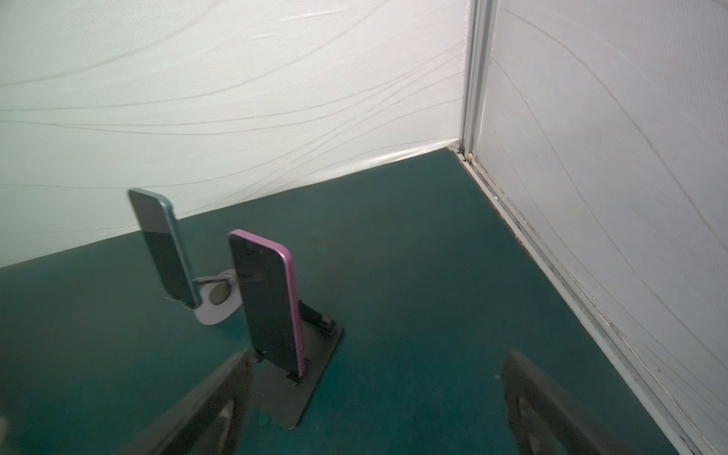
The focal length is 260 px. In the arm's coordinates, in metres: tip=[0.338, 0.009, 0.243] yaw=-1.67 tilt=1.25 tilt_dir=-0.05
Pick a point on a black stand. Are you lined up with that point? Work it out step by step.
Black stand: at (311, 378)
Where the gripper would land, going straight down: (408, 441)
Error right in the image ≈ -0.108 m
Error up in the image ≈ 0.056 m
Image right, in the arm's axes = (cos(yaw), sin(yaw)) = (cos(-1.67), sin(-1.67)) = (-0.099, -0.995)
Image up, in the arm's axes = (-sin(yaw), cos(yaw)) = (0.995, -0.099)
Move = error right * image right + error up * image up = -0.108 * (-0.099, -0.995) + 0.056 * (0.995, -0.099) = (0.066, 0.102) m
Goal = tip + move = (0.338, 0.009) + (0.066, 0.102) = (0.404, 0.111) m
Distance to move = sqrt(0.066^2 + 0.102^2) = 0.121 m
Lined up (within 0.02 m)? 0.121 >= 0.02, so no
